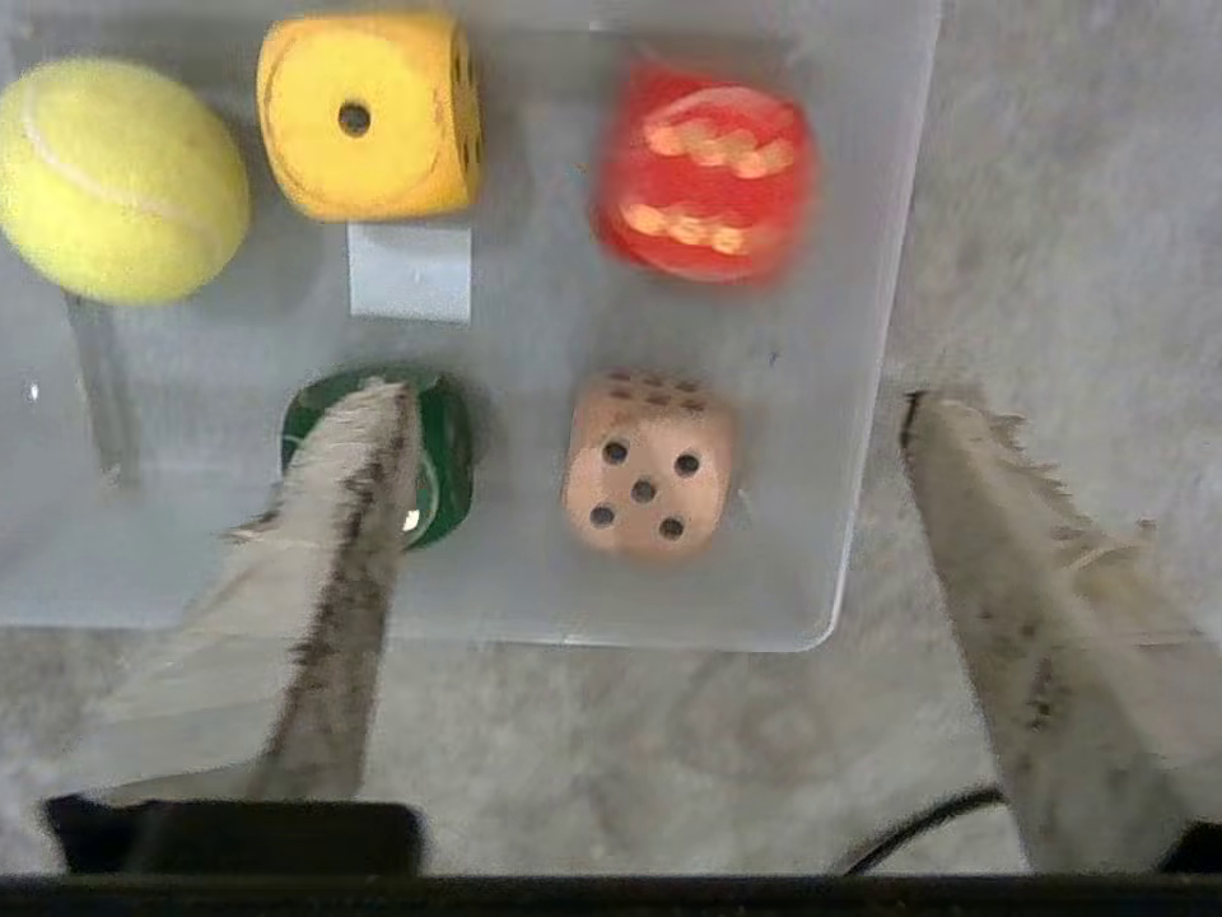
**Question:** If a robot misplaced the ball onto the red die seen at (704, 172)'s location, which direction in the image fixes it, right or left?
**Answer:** left

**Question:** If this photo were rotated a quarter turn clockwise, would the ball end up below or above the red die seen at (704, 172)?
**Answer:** above

